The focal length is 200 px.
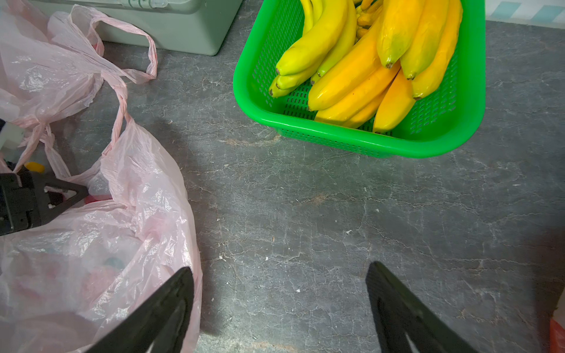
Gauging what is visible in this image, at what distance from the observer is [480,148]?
0.277m

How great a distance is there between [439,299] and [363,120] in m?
0.220

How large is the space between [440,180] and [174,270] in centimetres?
36.5

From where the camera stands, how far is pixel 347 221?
268 millimetres

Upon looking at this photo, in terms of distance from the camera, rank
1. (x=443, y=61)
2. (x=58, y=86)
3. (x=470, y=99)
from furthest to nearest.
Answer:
(x=58, y=86) → (x=443, y=61) → (x=470, y=99)

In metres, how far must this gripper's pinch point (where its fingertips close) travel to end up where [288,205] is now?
0.191

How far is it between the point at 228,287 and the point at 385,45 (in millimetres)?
324

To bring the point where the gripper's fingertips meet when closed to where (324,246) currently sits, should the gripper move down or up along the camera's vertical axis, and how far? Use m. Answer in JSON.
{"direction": "down", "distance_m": 0.042}

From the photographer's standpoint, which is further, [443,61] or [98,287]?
[98,287]

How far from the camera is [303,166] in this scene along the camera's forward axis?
0.990 ft

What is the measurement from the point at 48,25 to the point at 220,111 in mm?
396

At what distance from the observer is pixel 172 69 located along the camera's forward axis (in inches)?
15.98

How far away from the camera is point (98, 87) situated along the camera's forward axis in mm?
403

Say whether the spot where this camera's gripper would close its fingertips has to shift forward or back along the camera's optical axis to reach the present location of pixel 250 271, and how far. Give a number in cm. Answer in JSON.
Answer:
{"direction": "forward", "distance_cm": 16.8}

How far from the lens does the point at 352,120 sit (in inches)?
10.58

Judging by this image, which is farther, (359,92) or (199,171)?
(199,171)

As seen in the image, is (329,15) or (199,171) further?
(199,171)

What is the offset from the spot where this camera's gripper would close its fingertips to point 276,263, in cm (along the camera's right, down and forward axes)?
(-0.3, 6.4, 16.7)

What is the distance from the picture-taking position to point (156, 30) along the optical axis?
14.25 inches

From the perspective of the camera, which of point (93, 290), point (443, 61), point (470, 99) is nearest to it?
point (470, 99)

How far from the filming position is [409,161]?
11.16 inches

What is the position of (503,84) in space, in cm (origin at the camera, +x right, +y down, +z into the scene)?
(34.8, -12.4, 30.3)

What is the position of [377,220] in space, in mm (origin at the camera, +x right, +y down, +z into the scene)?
(133, 62, 263)

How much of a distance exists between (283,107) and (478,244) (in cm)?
31.2

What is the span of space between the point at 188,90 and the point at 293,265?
34.6cm

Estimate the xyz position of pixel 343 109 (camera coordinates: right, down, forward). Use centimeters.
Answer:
(8.3, -7.3, 25.1)

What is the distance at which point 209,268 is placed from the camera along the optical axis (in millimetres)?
271
